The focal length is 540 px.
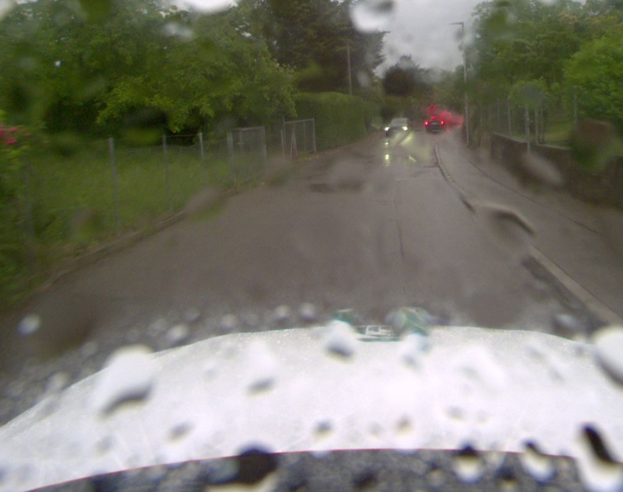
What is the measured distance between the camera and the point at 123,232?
24.1 feet

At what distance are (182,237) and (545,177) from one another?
7072 millimetres

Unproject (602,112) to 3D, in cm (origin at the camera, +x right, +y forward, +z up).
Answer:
(509, 870, 223)

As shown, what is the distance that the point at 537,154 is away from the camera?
10851mm

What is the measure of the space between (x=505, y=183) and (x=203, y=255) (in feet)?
23.2

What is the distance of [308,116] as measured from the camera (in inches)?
912

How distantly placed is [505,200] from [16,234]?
693 cm

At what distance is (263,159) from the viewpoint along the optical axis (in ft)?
50.5

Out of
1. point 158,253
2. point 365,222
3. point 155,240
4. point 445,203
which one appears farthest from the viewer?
point 445,203

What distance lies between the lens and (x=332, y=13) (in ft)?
140

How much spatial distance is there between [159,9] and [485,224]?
13.8m

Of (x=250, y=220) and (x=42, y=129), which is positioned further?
(x=250, y=220)

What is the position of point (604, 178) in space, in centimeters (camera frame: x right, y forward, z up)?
(432, 751, 93)

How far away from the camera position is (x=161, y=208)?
875cm

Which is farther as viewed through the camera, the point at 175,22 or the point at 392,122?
the point at 392,122

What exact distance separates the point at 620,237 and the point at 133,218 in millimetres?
6273

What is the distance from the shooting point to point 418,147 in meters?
24.9

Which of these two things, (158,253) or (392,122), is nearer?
(158,253)

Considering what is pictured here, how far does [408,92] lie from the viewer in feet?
180

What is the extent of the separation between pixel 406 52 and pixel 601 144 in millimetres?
59110

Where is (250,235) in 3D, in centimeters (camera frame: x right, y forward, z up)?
(-78, 753, 16)

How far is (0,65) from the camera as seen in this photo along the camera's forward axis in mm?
5632

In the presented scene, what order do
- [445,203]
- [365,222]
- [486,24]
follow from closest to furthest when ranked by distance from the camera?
1. [365,222]
2. [445,203]
3. [486,24]
